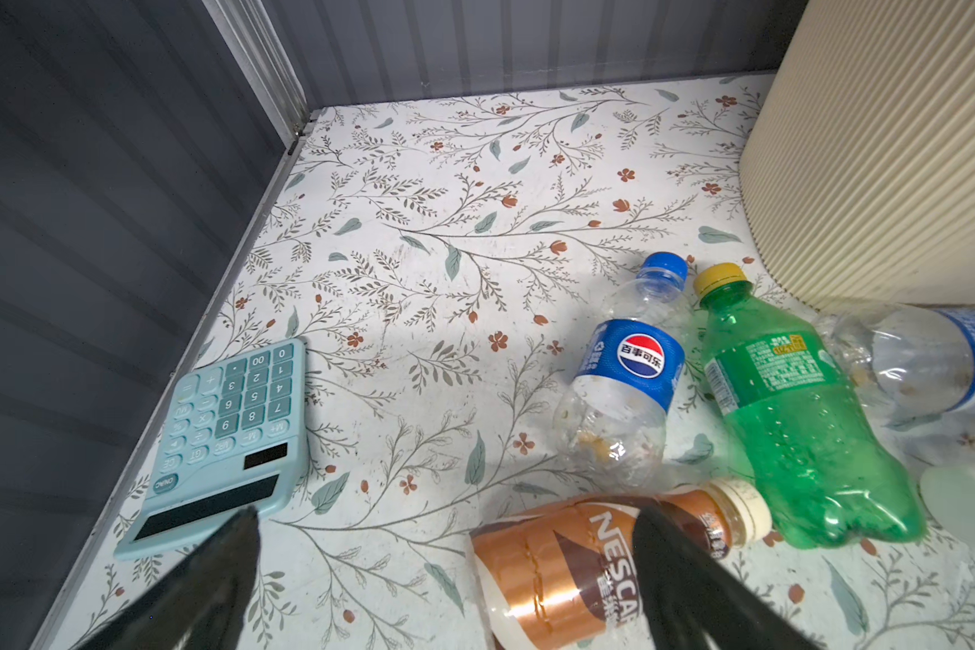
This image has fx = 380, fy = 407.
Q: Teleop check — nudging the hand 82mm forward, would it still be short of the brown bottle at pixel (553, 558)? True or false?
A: False.
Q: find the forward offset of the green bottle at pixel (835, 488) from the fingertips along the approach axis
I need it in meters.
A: Around 0.064m.
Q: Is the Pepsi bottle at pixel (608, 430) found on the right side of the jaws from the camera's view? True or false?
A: True.
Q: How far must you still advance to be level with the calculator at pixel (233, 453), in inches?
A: Around 5.8in.
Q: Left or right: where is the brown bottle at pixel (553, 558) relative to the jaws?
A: Right.
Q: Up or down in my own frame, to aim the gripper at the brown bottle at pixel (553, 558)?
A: Down.
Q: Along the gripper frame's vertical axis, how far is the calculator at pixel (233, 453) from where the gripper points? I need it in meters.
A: 0.123m down.
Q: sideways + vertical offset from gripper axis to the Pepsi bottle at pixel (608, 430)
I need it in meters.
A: 0.092m right / 0.057m down.
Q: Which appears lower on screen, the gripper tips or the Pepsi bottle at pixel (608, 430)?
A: The gripper tips.
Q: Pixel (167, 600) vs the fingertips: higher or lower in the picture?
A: Lower.
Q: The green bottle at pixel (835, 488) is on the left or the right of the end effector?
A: Right.
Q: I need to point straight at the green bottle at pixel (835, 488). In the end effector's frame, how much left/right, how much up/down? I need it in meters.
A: 0.192m right / 0.064m down.
